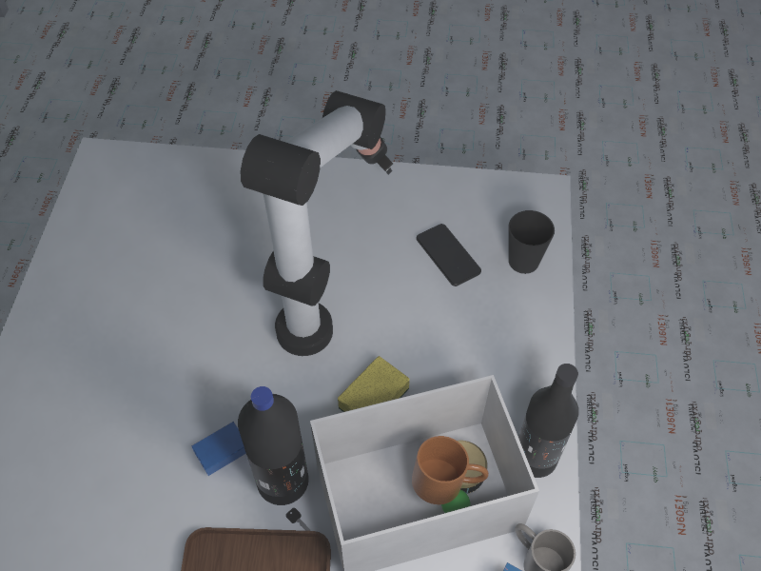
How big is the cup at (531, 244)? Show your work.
Real size ≈ 12.1 cm
Opposite edges: (531, 210), (531, 272)
Size in pixels = 272 - 210 = 62 px
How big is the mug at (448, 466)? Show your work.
Real size ≈ 10.2 cm
Opposite edges: (419, 496), (465, 450)
Size in pixels = √((465 - 419)² + (496 - 450)²) = 65 px
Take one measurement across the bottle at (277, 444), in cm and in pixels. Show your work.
Real size ≈ 8.4 cm
Opposite edges: (246, 450), (302, 440)
Size in pixels = √((302 - 246)² + (450 - 440)²) = 57 px
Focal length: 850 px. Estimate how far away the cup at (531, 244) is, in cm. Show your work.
Depth = focal length × real size / size in pixels = 850 × 12.1 / 62 = 165.9 cm
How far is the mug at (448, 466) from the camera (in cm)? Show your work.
Depth = focal length × real size / size in pixels = 850 × 10.2 / 65 = 133.4 cm
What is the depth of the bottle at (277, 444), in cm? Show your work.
Depth = focal length × real size / size in pixels = 850 × 8.4 / 57 = 125.3 cm
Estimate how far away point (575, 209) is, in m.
2.729
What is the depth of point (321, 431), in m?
1.344
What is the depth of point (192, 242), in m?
1.721
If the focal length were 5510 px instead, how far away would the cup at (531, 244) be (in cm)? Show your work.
Depth = focal length × real size / size in pixels = 5510 × 12.1 / 62 = 1075.3 cm
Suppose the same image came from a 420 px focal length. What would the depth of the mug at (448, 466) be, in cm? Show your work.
Depth = focal length × real size / size in pixels = 420 × 10.2 / 65 = 65.9 cm
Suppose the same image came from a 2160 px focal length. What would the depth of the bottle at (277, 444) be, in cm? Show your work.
Depth = focal length × real size / size in pixels = 2160 × 8.4 / 57 = 318.3 cm
